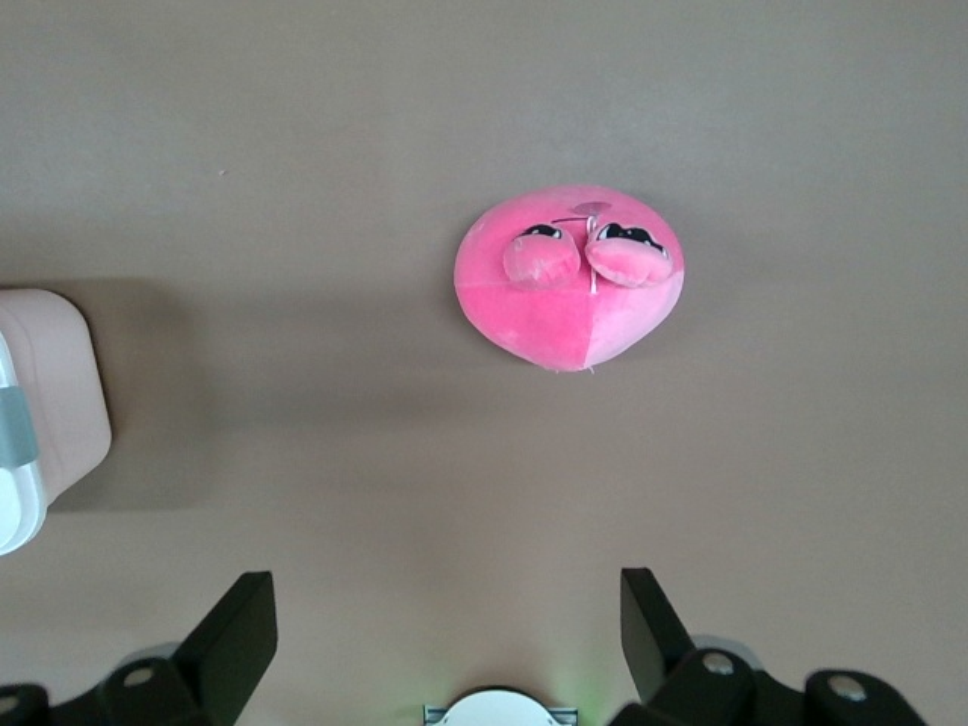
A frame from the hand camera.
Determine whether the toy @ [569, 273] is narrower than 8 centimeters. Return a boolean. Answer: false
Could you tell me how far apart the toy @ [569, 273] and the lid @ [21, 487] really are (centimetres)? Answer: 48.1
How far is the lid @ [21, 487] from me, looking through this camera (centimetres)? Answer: 48.3
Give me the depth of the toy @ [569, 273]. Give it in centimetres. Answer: 37.6
